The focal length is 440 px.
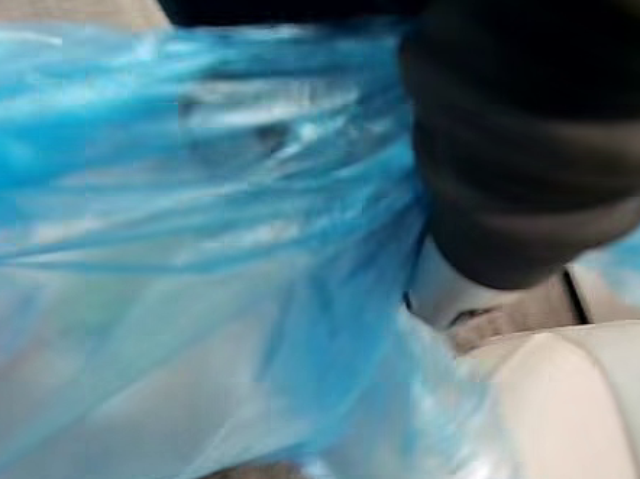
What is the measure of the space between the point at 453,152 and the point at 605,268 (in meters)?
0.058

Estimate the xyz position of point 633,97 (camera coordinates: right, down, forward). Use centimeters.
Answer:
(3.2, -1.4, 4.2)

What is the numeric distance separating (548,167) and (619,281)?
0.059 m

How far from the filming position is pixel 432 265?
8.3 centimetres

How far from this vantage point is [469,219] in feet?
0.207

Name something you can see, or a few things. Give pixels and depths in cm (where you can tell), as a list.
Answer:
- dark hand cover (550,136): 4.7 cm
- blue bag (118,281)

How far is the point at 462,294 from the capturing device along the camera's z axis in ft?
0.271

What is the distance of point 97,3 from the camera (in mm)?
698

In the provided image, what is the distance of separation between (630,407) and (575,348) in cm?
12.3

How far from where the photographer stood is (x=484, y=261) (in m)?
0.070

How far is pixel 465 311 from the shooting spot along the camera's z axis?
0.090 m

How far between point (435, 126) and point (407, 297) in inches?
2.01

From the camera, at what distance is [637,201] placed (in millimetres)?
53

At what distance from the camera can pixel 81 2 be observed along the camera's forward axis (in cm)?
68.4

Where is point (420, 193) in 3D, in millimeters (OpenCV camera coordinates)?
(21, -9, 88)
